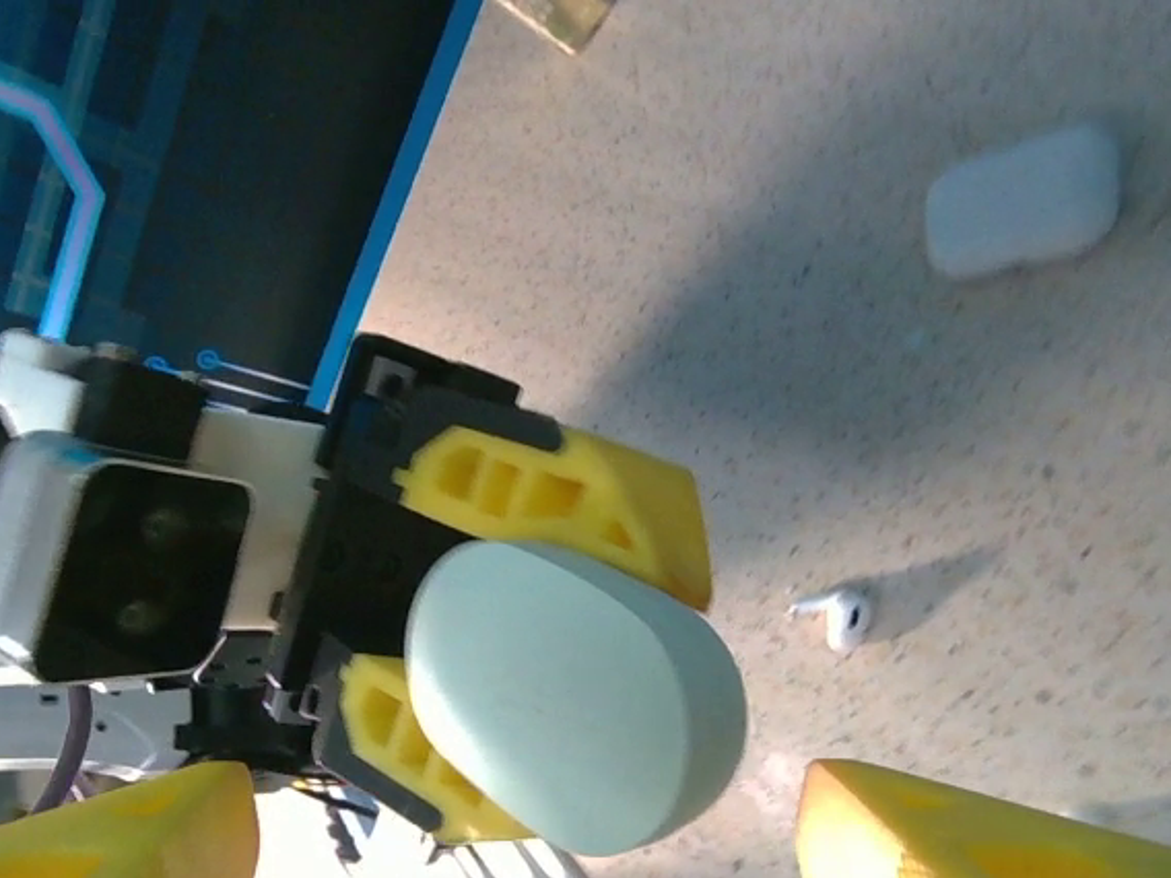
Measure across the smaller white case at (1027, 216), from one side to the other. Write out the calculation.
True size ≈ 4.3 cm
Edges: (1007, 147), (1042, 264)
Apparent size = √((1042 − 1007)² + (264 − 147)²) = 122 px
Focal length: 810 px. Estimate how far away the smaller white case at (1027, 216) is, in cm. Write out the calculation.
Distance = focal length × true size ÷ apparent size = 810 × 4.3 ÷ 122 = 28.5 cm
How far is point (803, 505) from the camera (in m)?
0.339
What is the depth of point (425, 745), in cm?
15.9
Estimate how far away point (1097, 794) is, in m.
0.245
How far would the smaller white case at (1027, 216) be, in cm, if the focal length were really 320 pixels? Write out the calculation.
Distance = focal length × true size ÷ apparent size = 320 × 4.3 ÷ 122 = 11.3 cm
